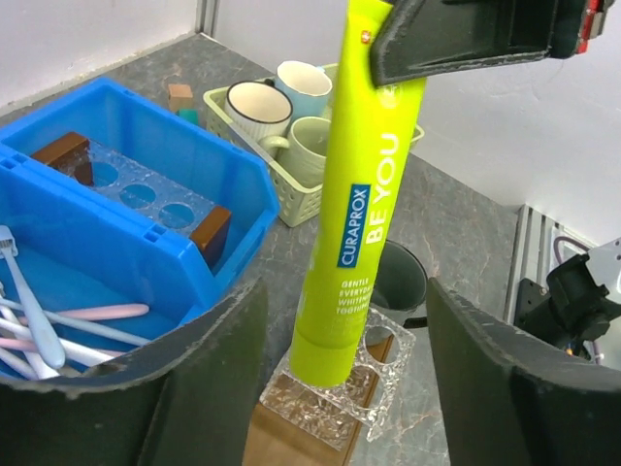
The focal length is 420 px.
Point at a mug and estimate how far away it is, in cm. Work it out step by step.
Location: (304, 82)
Edge pixels: (292, 61), (319, 116)
Span in the image = sqrt((319 - 292)**2 + (116 - 61)**2) = 61 px
True span ~ 9.1 cm
Distance = focal length * true span / span in the image = 420 * 9.1 / 61 = 62.7 cm
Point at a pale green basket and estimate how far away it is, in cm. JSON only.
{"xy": [298, 198], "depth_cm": 52.2}
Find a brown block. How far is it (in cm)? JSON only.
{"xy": [63, 154], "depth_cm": 41.6}
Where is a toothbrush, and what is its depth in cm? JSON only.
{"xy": [47, 340], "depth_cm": 33.1}
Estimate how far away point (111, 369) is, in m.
0.072
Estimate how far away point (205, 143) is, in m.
0.464
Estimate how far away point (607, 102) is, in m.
0.662
